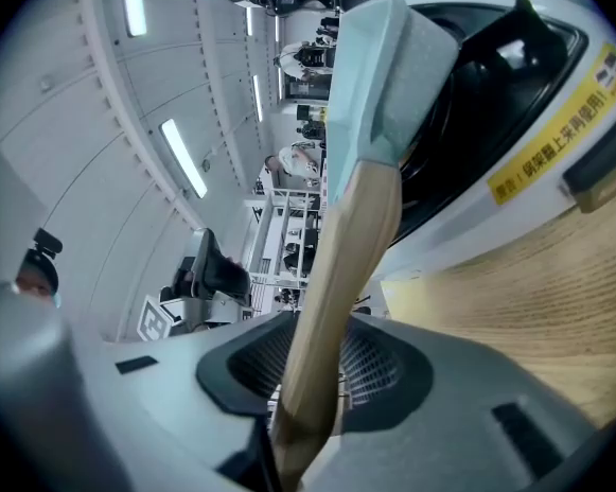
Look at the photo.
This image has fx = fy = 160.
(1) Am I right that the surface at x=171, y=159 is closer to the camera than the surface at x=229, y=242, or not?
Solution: Yes
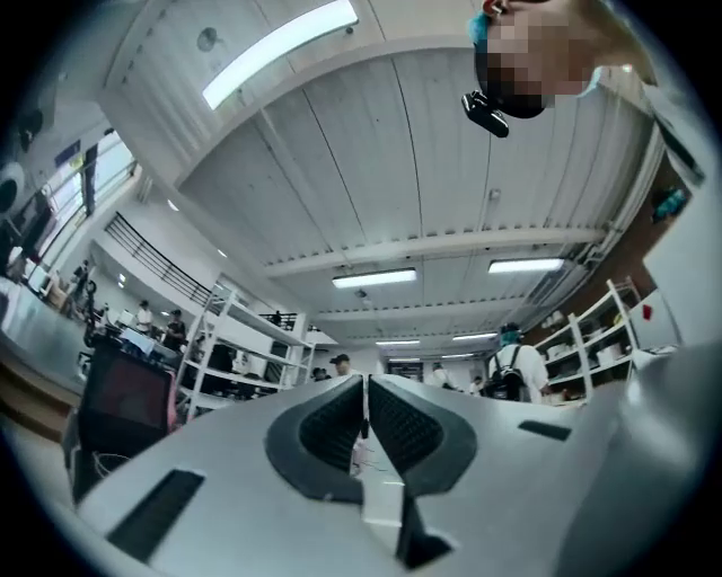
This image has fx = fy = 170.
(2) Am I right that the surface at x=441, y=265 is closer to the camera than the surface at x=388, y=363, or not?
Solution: Yes
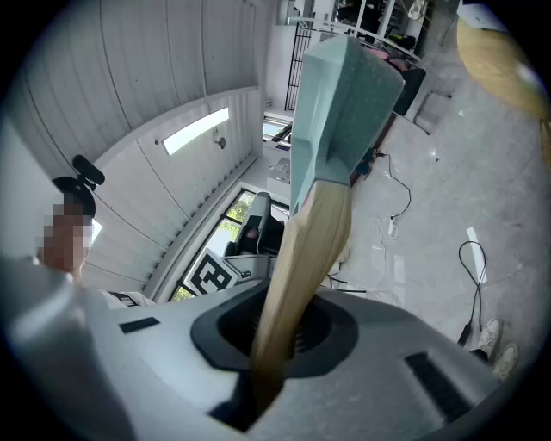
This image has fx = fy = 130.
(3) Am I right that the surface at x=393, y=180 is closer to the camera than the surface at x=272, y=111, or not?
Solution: Yes
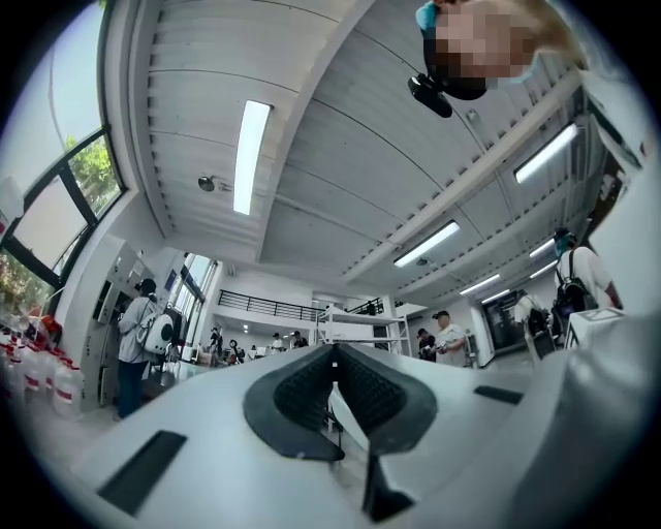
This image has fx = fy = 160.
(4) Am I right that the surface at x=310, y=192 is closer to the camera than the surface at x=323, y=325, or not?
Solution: Yes
